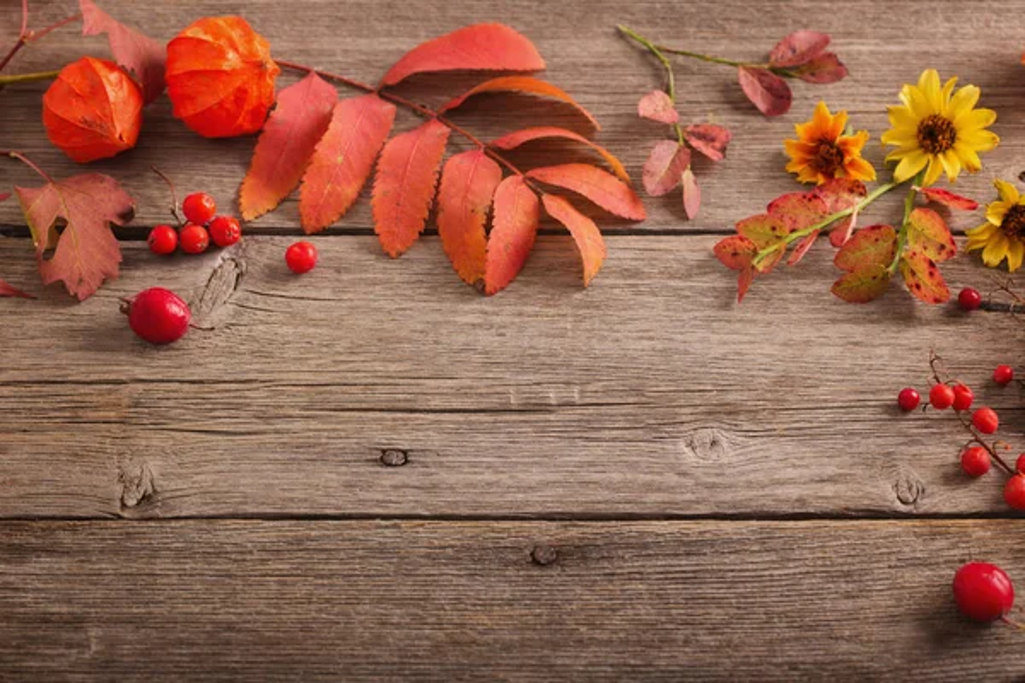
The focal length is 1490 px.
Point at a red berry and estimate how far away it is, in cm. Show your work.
Location: (158, 315)
Opposite edges: (123, 306), (187, 323)
Size in pixels = √((187 − 123)² + (323 − 306)²) = 66 px
Actual size ≈ 2.3 cm
Distance from the camera = focal length × actual size ÷ size in pixels = 1490 × 2.3 ÷ 66 = 51.9 cm
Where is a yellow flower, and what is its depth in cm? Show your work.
Location: (938, 130)
Opposite edges: (887, 159), (991, 110)
Size in pixels = √((991 − 887)² + (159 − 110)²) = 115 px
Actual size ≈ 4.2 cm
Distance from the camera = focal length × actual size ÷ size in pixels = 1490 × 4.2 ÷ 115 = 54.4 cm
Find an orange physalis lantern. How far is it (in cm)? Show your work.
Location: (221, 77)
Opposite edges: (209, 17), (233, 135)
Size in pixels = √((233 − 209)² + (135 − 17)²) = 120 px
Actual size ≈ 4.4 cm
Distance from the camera = focal length × actual size ÷ size in pixels = 1490 × 4.4 ÷ 120 = 54.6 cm
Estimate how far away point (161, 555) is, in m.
0.491
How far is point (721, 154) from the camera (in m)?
0.561
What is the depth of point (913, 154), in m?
0.550
